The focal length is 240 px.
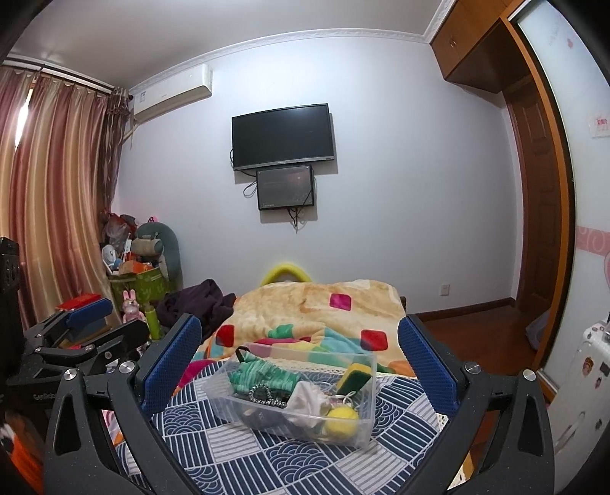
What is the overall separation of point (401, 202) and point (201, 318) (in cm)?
146.9

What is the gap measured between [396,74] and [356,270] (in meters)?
1.64

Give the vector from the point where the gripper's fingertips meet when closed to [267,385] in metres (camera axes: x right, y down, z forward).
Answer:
(-0.049, 0.171, 0.198)

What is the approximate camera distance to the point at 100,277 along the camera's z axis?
4.483 feet

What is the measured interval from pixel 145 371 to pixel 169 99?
2246 millimetres

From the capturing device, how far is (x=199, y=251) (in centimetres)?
180.7

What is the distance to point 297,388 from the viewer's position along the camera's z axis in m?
0.31

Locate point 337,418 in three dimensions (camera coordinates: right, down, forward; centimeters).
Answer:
(4.8, 20.5, 23.8)

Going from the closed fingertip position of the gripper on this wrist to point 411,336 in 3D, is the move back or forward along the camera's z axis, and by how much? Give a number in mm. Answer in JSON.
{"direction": "back", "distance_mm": 24}

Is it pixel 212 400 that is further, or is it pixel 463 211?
pixel 463 211

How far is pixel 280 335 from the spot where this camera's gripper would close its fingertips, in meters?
0.64

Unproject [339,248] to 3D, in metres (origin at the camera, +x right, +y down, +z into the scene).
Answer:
(0.295, -0.035, 1.678)

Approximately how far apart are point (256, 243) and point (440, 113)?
5.922 feet

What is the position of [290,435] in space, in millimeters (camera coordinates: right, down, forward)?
(-11, 266, 269)

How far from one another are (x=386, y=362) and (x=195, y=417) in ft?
1.57

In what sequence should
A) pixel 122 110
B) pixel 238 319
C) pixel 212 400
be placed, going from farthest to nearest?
pixel 122 110, pixel 238 319, pixel 212 400

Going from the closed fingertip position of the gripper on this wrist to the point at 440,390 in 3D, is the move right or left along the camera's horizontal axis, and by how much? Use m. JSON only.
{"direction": "right", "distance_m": 0.058}

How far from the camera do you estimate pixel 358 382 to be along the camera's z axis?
33.8 cm

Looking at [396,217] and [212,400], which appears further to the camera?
[396,217]

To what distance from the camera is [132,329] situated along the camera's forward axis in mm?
124

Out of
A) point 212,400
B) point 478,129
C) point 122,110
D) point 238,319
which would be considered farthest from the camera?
point 122,110

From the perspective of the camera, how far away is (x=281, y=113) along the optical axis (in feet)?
4.85

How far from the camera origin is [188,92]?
4.822 feet

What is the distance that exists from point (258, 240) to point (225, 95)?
1260mm

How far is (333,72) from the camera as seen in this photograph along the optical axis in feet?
4.67

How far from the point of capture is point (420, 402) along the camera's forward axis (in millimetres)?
292

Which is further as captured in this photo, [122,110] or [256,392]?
[122,110]
